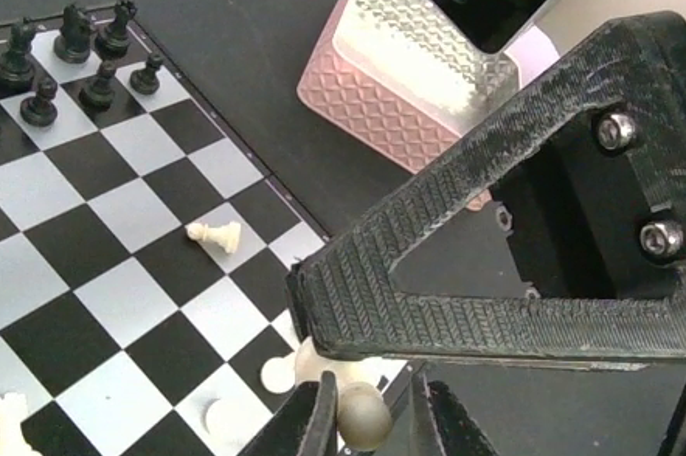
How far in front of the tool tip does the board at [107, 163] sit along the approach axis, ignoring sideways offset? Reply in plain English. Roughly 7.8 inches.
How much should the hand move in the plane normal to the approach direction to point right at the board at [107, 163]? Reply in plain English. Move 5.1 inches left and 1.5 inches down.
